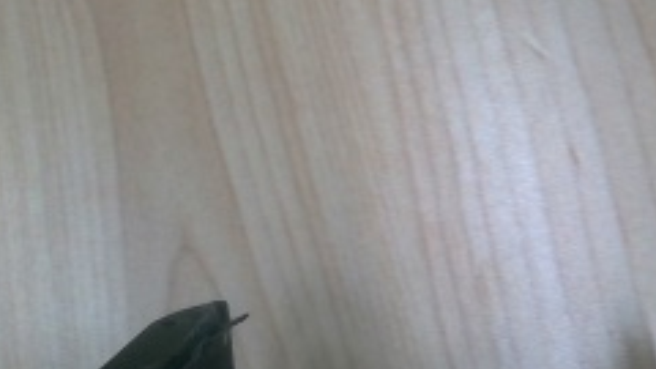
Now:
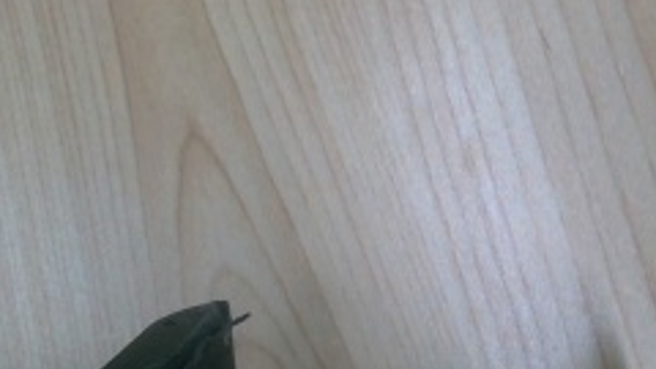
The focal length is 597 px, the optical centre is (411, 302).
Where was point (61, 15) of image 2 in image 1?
[59, 109]
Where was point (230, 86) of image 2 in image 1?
[228, 192]
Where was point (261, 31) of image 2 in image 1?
[263, 133]
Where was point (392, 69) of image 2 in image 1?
[401, 180]
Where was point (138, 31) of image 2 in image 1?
[136, 129]
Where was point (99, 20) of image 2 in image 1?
[97, 116]
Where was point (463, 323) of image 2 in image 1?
out of view
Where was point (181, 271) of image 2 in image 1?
out of view
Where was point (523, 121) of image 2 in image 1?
[541, 243]
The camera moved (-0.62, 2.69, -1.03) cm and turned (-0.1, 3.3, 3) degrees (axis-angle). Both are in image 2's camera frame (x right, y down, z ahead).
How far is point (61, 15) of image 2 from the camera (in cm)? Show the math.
Same point in image 1: (59, 109)
Lens distortion: small
With the camera's turn undone = (59, 109) rotated by (0.1, -3.3, -3) degrees = (1, 121)
Disparity in y = 121 - 15 = 106 px
Pixels from centre = 121 - 302 = -181 px
Depth = (focal length * move down - pixels from centre * move ahead) / disparity = (597 * 2.69 - (-181) * (-1.03)) / 106 = (1605.93 - 186.43) / 106 = 1419.5 / 106 = 13.4 cm
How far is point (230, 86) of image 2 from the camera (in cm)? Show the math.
Same point in image 1: (228, 192)
Lens distortion: small
With the camera's turn undone = (228, 192) rotated by (0.1, -3.3, -3) degrees = (184, 200)
Disparity in y = 200 - 86 = 114 px
Pixels from centre = 200 - 302 = -102 px
Depth = (focal length * move down - pixels from centre * move ahead) / disparity = (597 * 2.69 - (-102) * (-1.03)) / 114 = (1605.93 - 105.06) / 114 = 1500.87 / 114 = 13.2 cm
